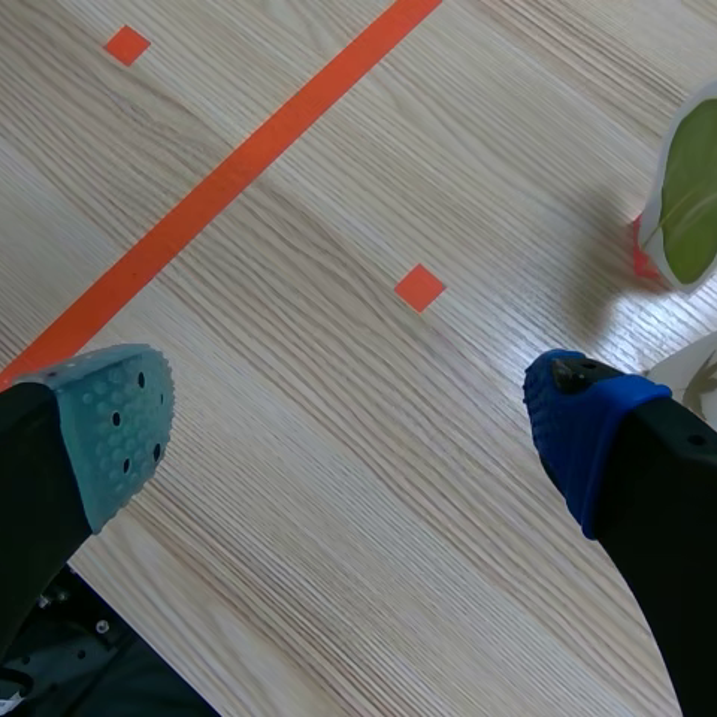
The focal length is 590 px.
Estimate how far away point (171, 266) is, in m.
0.305
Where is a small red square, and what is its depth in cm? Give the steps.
Pixel: (418, 287)
Edge pixels: (406, 301), (432, 275)
Span in pixels = √((432 − 406)² + (301 − 275)²) = 37 px
True span ≈ 2.0 cm
Depth = focal length × true span / span in pixels = 590 × 2.0 / 37 = 31.9 cm
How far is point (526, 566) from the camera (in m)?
0.283
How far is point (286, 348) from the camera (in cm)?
29.9
